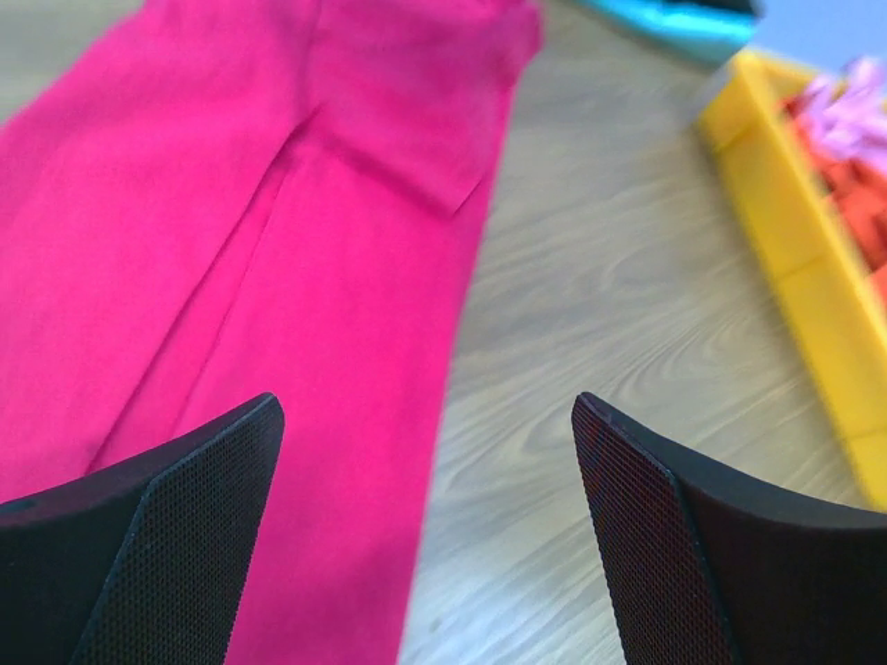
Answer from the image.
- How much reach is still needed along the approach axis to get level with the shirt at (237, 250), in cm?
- Approximately 10.9 cm.
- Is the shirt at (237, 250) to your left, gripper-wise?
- Yes.
